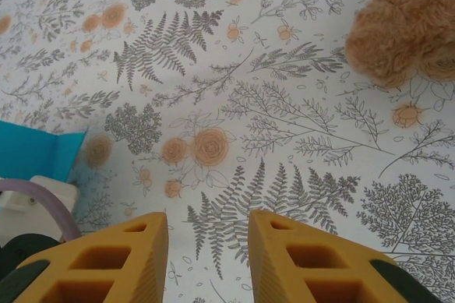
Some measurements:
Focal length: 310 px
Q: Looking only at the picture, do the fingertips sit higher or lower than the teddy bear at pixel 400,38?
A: Lower
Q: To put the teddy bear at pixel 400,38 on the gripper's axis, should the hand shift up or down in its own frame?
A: Up
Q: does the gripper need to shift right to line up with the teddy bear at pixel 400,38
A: Yes
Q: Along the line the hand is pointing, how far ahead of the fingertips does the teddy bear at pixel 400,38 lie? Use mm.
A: 136 mm
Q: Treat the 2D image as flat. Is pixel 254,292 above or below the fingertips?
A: Below
